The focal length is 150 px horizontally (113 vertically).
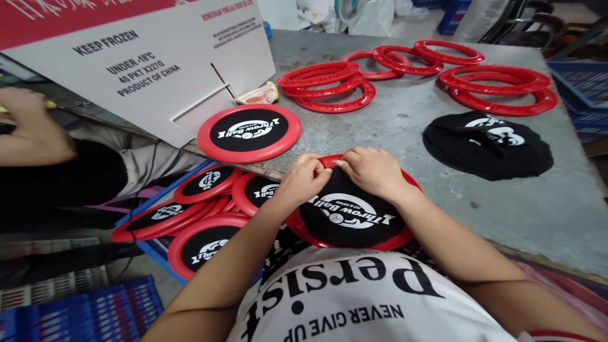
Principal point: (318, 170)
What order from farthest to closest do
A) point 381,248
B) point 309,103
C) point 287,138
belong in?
1. point 309,103
2. point 287,138
3. point 381,248

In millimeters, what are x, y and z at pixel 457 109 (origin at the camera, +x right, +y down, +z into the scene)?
(450, -262, 484)

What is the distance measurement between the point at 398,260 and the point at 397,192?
114mm

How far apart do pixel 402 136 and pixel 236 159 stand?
1.549 feet

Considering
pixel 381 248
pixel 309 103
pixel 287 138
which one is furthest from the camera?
pixel 309 103

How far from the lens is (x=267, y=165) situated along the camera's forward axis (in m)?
0.40

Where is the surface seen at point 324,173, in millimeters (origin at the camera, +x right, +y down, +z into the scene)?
(12, 7, 268)

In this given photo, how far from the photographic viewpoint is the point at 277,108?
45.3 centimetres

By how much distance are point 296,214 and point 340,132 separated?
12.70 inches

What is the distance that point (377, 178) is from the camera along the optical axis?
0.22 meters

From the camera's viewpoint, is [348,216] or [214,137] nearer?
[348,216]

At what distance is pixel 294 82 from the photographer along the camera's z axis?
19.15 inches

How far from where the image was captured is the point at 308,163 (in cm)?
26.1

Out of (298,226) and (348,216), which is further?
(298,226)

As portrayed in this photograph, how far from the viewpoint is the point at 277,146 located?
0.41 meters

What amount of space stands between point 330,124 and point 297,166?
0.949ft

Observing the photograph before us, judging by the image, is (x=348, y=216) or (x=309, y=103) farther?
(x=309, y=103)

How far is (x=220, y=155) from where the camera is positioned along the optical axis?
39.7 centimetres

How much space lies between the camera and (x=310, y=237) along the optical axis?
352 millimetres

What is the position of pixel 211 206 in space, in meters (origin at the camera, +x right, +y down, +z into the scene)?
(-0.447, 0.198, 0.629)

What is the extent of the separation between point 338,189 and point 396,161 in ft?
0.41

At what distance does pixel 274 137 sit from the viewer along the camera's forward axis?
1.374ft

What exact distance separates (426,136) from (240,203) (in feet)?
2.04
